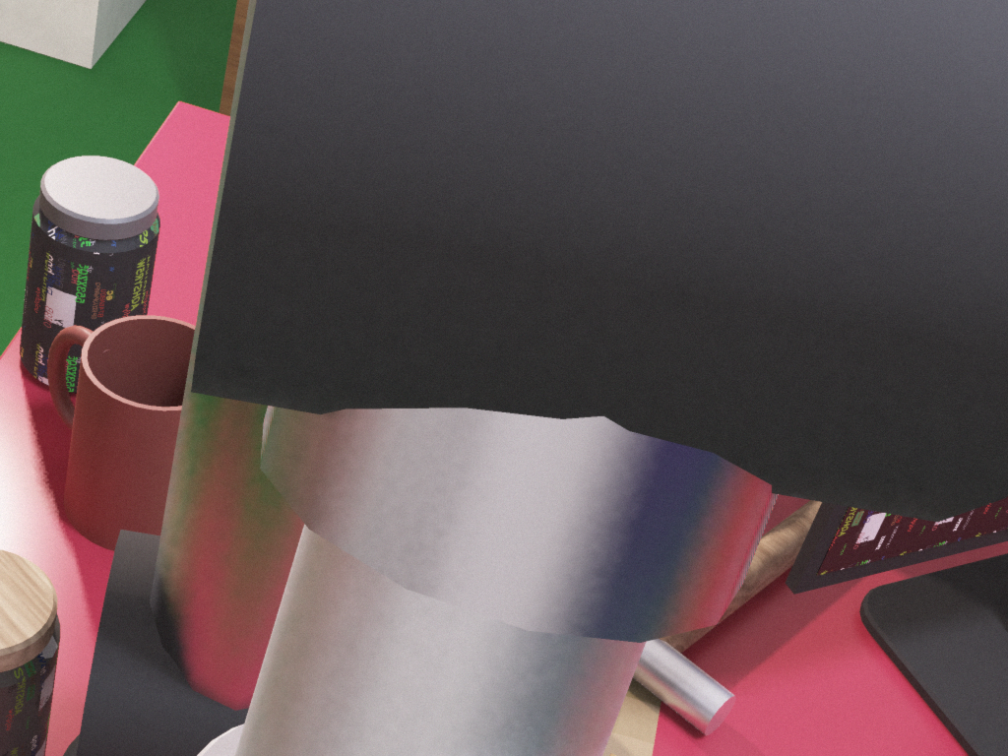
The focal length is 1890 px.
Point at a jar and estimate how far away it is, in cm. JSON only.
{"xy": [87, 255], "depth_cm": 105.3}
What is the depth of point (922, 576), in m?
1.16
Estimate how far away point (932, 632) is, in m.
1.12
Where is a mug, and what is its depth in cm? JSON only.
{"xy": [118, 428], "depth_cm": 97.8}
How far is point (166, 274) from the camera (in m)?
1.23
